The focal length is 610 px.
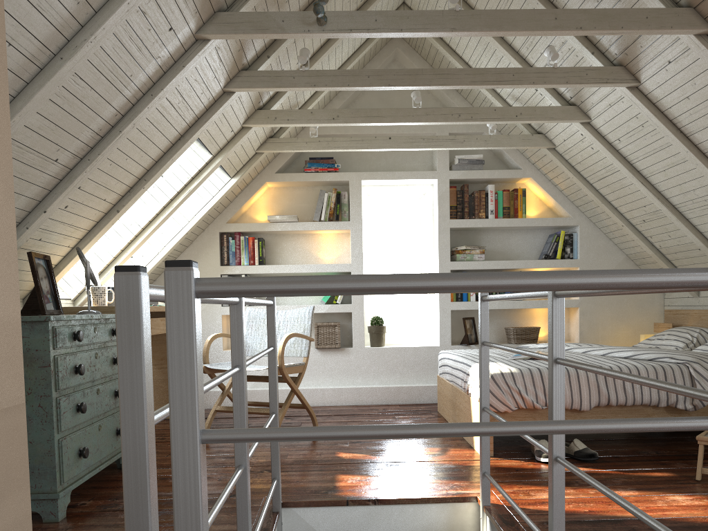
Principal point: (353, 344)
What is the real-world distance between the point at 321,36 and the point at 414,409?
9.08 ft

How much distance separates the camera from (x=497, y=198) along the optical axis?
192 inches

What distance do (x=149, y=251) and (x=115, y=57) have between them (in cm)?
226

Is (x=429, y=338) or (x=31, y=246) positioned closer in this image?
(x=31, y=246)

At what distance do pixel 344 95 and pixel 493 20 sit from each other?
2460 mm

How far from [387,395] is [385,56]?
2654 mm

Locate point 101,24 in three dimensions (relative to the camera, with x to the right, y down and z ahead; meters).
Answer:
(-0.79, -1.00, 1.89)

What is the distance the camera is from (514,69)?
306cm

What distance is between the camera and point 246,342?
4000mm

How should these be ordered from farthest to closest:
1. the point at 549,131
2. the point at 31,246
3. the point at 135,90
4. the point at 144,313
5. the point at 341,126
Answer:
the point at 341,126 > the point at 549,131 > the point at 31,246 > the point at 135,90 > the point at 144,313

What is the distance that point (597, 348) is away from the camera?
12.1 feet

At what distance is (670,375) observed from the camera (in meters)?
3.04

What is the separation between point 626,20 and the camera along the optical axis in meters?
2.47

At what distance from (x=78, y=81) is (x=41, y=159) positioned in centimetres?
36

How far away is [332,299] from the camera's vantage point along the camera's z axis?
16.5 feet

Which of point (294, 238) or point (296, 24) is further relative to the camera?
point (294, 238)

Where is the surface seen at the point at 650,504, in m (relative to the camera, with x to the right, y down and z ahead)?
(1.13, 0.61, 2.31)

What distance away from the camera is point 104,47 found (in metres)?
2.05

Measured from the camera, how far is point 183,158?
3.65 meters

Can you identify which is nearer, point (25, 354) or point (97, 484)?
point (25, 354)

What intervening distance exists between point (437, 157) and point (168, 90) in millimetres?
2711

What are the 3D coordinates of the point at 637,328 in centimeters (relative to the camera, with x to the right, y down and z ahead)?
(229, -13, 492)

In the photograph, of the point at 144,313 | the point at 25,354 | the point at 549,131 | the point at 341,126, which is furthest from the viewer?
the point at 341,126
